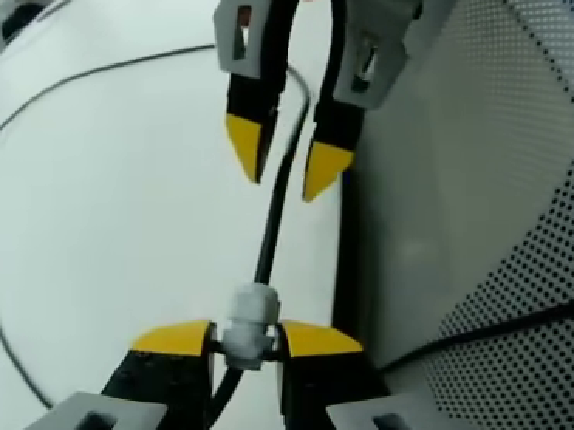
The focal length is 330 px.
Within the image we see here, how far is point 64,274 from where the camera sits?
264 millimetres

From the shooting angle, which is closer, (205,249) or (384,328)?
(384,328)

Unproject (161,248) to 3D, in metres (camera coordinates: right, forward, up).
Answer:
(-0.105, 0.263, -0.030)

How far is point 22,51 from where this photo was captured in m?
0.66

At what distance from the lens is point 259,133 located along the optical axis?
6.16 inches

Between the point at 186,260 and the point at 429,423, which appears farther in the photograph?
the point at 186,260

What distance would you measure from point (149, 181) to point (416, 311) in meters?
0.26

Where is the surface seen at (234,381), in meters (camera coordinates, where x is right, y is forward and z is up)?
(-0.018, 0.110, -0.063)

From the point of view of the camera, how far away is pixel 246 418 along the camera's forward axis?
0.624ft

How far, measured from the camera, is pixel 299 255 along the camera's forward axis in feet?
0.79

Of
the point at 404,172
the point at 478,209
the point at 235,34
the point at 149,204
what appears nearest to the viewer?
the point at 235,34

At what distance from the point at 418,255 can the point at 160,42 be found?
0.47 meters

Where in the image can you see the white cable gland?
(249,319)

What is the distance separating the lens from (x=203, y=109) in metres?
0.34

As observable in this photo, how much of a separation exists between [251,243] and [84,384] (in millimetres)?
189

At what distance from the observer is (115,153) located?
329 mm

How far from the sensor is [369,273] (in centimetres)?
23.0

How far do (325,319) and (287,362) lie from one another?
133 mm
